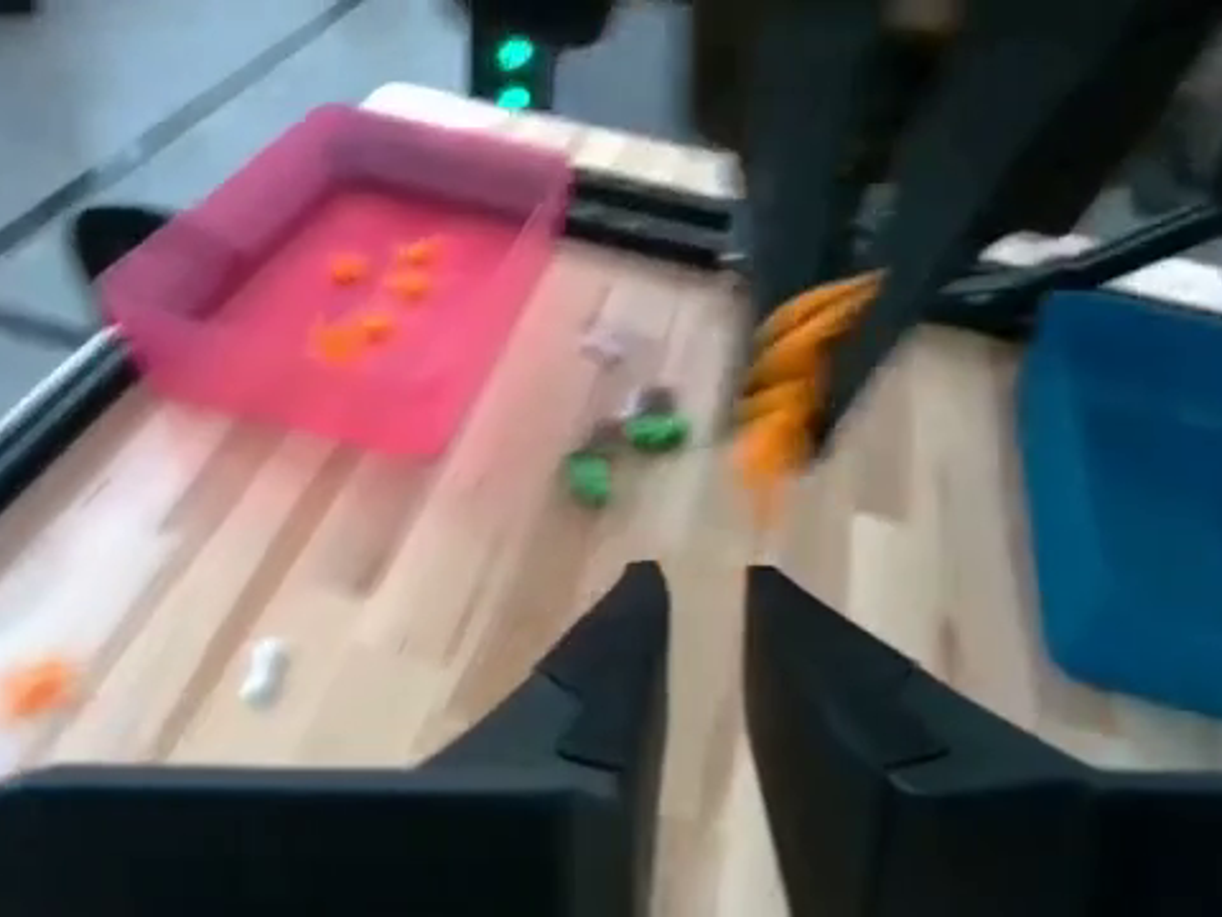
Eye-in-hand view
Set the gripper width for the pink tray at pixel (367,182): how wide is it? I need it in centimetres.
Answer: Somewhere near 20.2 centimetres.
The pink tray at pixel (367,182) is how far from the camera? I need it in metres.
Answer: Roughly 0.609 metres.
